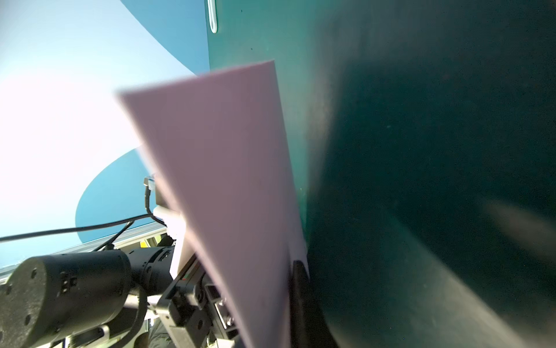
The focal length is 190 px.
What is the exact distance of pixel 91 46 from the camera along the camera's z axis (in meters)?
0.343

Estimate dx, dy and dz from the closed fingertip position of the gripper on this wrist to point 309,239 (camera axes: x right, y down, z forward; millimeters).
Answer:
(27, 12, 74)

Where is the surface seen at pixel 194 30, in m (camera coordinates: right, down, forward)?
(-0.164, -0.239, 0.379)

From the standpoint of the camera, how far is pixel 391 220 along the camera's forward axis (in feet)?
0.315

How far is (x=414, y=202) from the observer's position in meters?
0.084

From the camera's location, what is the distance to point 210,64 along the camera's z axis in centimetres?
38.9

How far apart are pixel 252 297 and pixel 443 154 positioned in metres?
0.081

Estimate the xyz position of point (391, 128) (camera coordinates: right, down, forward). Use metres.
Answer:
(0.050, -0.014, 0.087)

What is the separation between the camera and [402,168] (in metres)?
0.086

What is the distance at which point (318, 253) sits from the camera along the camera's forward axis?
0.160 meters

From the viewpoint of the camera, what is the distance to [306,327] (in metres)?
0.060

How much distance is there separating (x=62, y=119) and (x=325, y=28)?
53.5cm

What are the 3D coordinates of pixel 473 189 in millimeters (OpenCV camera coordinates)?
(66, 9, 66)

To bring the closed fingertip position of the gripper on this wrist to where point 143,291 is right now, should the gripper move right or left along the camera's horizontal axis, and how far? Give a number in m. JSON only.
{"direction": "left", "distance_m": 0.149}

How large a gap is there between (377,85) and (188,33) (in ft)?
1.369

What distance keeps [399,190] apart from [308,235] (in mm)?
98

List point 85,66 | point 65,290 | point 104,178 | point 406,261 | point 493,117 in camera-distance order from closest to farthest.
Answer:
point 493,117 → point 406,261 → point 65,290 → point 85,66 → point 104,178

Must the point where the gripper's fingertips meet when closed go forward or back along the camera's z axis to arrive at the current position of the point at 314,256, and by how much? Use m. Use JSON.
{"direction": "forward", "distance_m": 0.071}

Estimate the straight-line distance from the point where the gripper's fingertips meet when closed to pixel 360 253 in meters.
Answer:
0.055

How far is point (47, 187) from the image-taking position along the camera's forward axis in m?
0.454

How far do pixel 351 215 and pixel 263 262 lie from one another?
7.0 centimetres

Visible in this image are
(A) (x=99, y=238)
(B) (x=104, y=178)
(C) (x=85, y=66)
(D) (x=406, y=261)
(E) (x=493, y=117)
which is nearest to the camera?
(E) (x=493, y=117)

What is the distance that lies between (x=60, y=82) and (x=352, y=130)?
1.691ft

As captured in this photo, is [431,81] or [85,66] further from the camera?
[85,66]

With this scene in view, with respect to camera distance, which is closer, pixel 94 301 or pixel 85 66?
pixel 94 301

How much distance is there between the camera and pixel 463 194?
0.224ft

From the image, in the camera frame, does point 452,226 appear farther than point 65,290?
No
